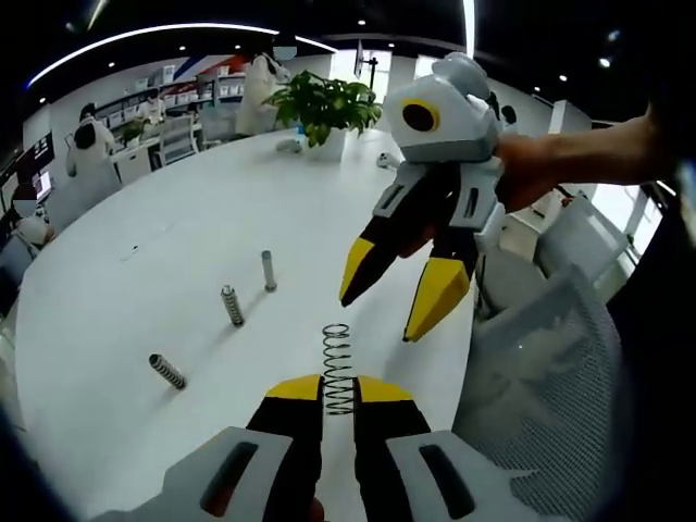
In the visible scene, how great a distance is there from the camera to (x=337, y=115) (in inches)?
24.09

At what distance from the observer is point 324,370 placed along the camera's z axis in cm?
22.1

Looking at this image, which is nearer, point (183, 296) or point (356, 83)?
point (183, 296)

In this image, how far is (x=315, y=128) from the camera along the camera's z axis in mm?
628

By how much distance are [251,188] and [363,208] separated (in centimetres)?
29.0

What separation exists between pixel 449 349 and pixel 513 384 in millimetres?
100

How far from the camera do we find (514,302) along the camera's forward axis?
70.5cm

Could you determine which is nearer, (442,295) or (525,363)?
(442,295)

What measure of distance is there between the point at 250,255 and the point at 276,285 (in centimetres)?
8.3

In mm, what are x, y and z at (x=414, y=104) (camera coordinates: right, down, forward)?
(47, -108, 116)

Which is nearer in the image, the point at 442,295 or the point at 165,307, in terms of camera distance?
the point at 442,295

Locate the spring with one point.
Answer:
(338, 359)

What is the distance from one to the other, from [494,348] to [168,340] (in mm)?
403

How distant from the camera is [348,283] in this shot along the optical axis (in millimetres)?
158

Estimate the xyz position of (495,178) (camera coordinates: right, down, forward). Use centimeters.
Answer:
(10.0, -6.0, 11.7)

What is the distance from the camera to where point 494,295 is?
728 millimetres

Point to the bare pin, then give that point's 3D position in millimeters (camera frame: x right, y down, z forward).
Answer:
(268, 270), at (-90, -1, 270)

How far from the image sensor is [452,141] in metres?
0.124

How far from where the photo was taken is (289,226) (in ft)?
1.347
